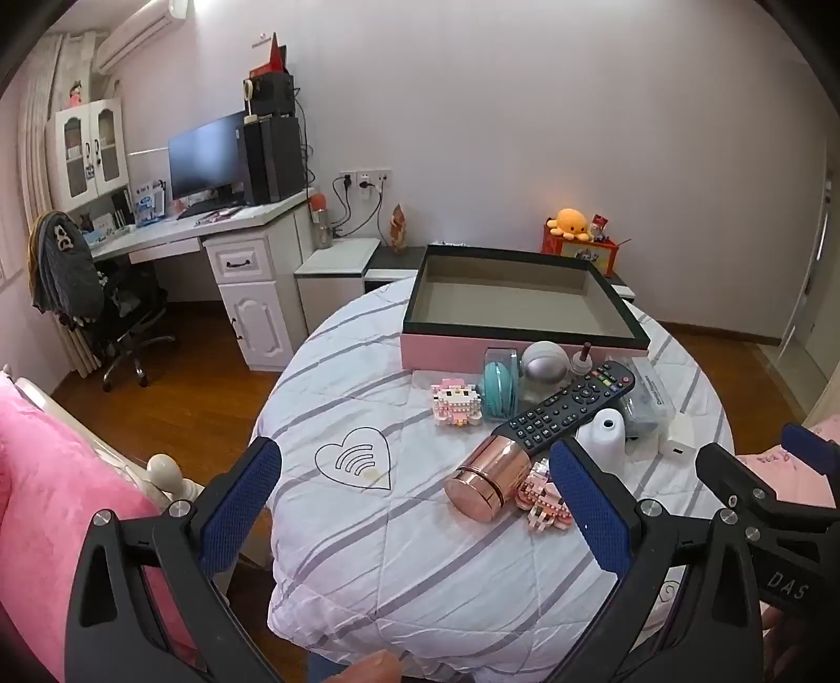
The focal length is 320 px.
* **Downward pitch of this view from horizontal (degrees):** 36
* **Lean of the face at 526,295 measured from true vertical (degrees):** 89
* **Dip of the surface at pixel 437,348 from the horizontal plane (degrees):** 87
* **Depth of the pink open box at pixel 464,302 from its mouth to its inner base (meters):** 0.05
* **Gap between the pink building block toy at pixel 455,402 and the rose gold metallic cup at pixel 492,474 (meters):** 0.04
